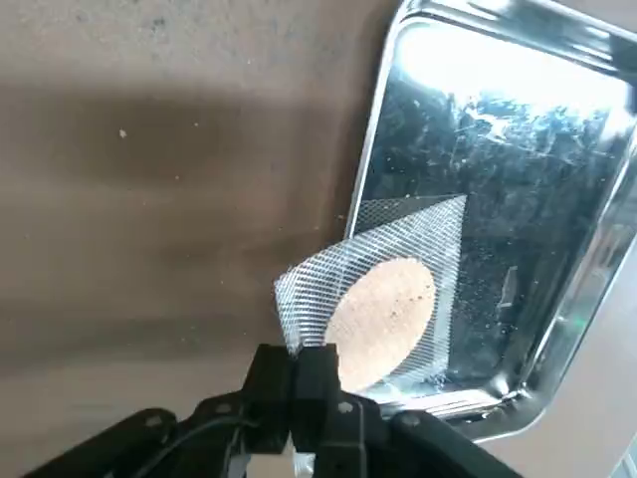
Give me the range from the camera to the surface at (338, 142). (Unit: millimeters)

About 171 mm

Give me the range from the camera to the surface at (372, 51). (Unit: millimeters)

About 161 mm

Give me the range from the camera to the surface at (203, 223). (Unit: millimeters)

About 164 mm

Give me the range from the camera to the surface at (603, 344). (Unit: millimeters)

About 325 mm

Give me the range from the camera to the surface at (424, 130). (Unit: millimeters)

About 184 mm

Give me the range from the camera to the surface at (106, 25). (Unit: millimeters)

About 127 mm

